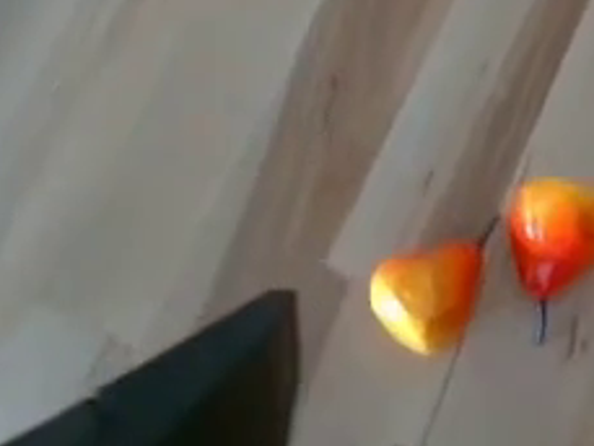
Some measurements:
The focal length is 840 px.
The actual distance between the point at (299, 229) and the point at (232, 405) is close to 19.5 cm.
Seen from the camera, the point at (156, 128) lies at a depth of 30.0 cm.
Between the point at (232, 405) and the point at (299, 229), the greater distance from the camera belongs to the point at (299, 229).
